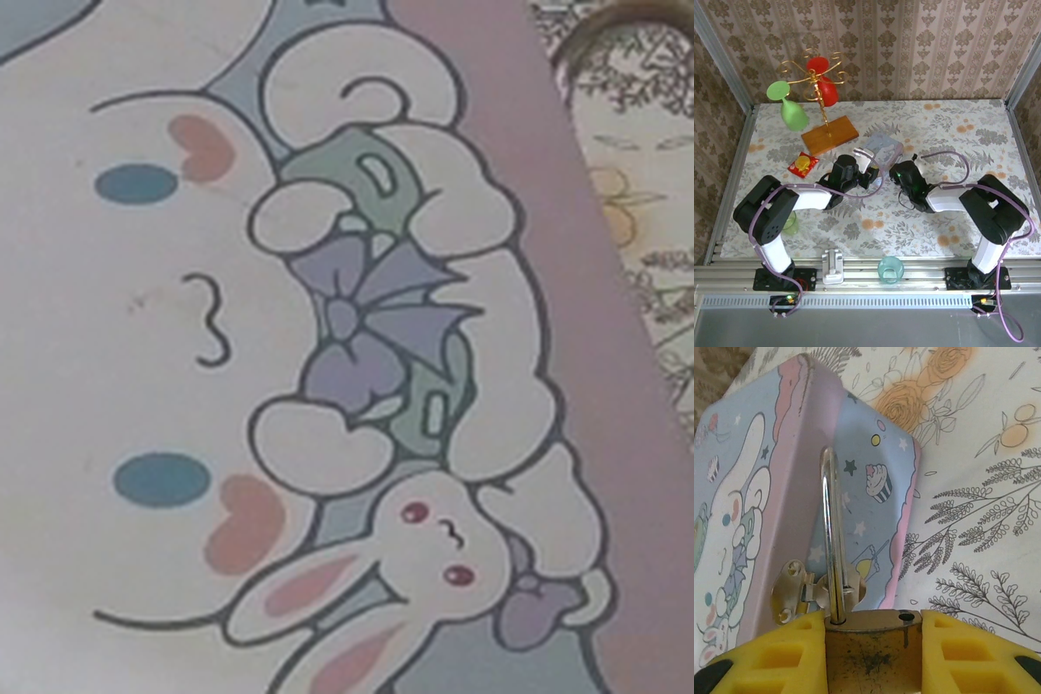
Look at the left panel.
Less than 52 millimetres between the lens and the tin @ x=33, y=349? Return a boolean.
False
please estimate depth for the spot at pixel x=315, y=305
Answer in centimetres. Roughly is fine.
Approximately 13 centimetres.
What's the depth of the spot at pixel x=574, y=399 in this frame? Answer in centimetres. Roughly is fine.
Approximately 13 centimetres.
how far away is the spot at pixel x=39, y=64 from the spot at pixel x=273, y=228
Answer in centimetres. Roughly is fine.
Approximately 3 centimetres.
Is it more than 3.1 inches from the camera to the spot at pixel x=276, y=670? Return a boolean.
True
